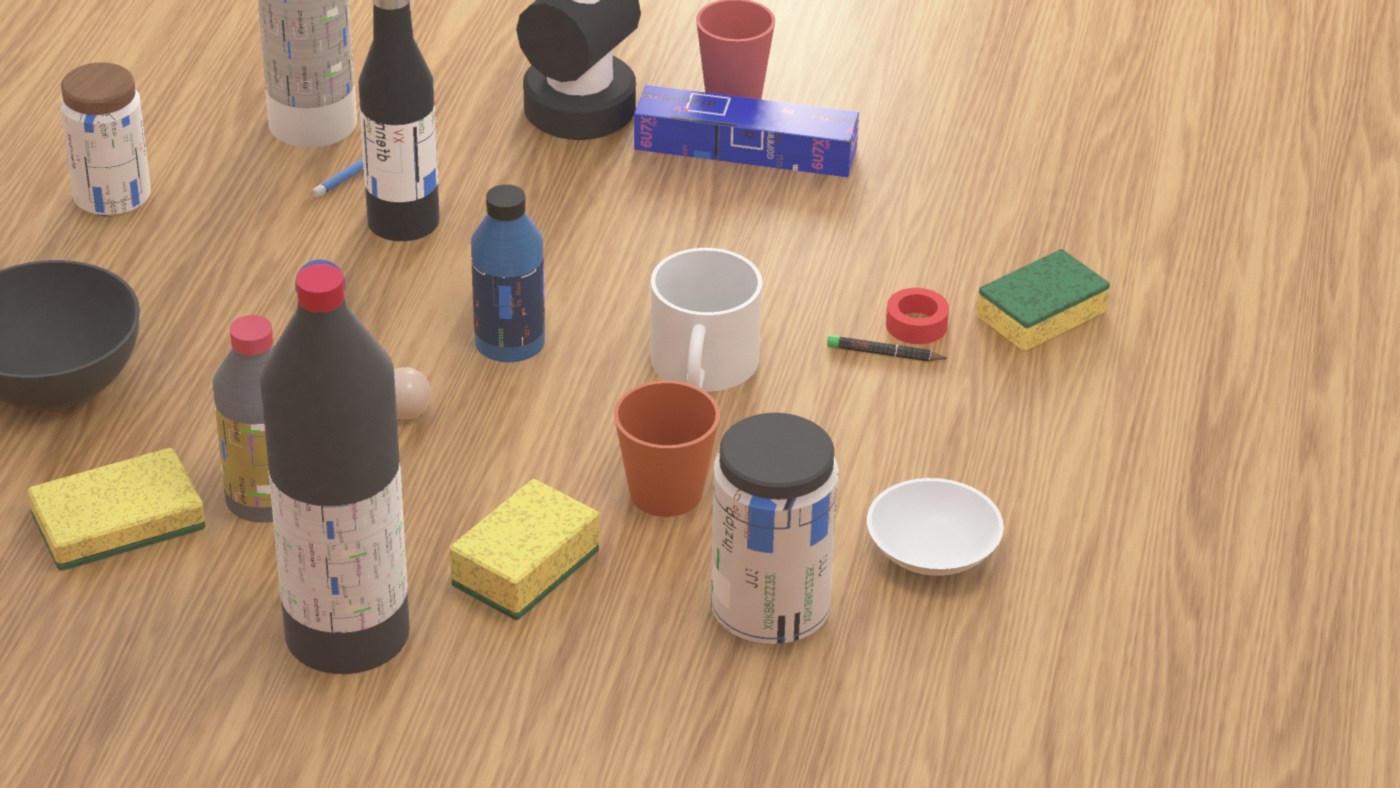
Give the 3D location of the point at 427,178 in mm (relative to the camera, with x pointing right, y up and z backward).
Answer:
(-222, 175, -2493)

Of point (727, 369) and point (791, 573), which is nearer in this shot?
point (791, 573)

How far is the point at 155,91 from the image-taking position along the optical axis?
2.69 m

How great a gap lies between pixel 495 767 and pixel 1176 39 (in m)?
1.08

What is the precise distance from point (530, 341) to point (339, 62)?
35.1 centimetres

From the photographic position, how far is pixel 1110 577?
2.22m

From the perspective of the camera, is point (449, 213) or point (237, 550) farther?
point (449, 213)

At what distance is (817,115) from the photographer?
2605 millimetres

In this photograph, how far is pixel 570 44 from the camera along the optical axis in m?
2.58

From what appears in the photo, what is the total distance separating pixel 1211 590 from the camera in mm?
2208

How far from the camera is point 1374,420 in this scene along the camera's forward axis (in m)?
2.36

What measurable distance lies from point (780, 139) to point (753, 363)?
0.28 metres

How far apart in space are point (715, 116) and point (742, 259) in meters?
0.26

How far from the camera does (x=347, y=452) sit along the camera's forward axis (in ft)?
6.57

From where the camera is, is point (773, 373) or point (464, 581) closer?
point (464, 581)

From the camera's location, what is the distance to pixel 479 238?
234.5cm

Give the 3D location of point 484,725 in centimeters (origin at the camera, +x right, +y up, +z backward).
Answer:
(-14.7, -22.6, -209.2)
